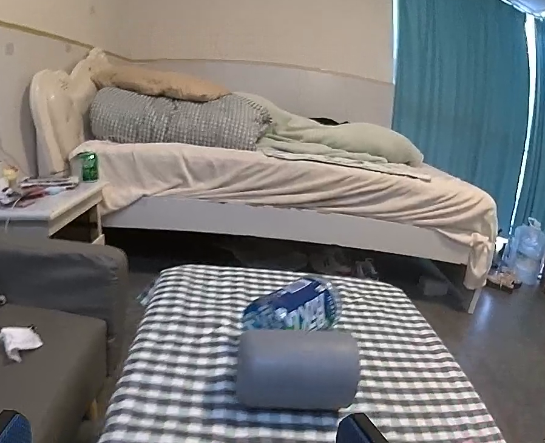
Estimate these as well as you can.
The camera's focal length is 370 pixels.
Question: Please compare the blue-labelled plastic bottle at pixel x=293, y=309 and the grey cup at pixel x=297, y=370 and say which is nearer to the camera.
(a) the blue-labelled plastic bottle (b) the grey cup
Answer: (b)

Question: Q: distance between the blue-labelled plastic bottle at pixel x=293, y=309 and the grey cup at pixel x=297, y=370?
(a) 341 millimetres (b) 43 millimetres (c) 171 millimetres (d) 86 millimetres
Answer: (d)

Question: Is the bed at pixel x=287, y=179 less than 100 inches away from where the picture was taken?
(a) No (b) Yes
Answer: (b)

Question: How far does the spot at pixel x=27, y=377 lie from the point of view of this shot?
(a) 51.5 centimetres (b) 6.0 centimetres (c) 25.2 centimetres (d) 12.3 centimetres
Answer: (a)

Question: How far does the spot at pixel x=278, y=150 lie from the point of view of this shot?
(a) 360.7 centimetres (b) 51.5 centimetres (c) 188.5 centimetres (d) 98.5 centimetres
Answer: (c)

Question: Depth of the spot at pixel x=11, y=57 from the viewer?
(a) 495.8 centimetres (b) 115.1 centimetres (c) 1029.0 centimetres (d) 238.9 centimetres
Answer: (b)

